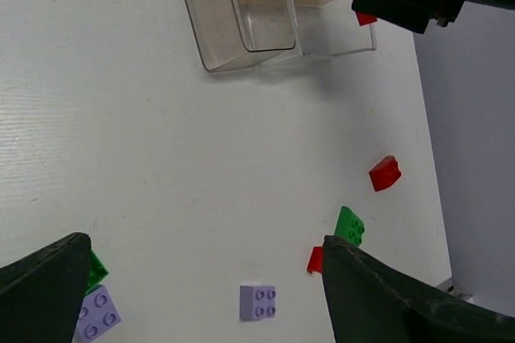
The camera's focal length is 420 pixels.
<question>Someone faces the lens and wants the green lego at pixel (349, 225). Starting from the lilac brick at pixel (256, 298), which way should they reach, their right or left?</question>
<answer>Left.</answer>
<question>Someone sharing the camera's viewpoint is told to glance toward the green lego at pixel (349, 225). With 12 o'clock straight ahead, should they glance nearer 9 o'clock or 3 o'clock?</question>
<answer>3 o'clock.</answer>
